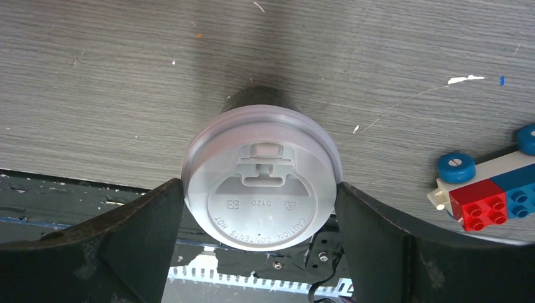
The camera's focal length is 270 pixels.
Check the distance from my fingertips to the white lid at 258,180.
approximately 0.6 in
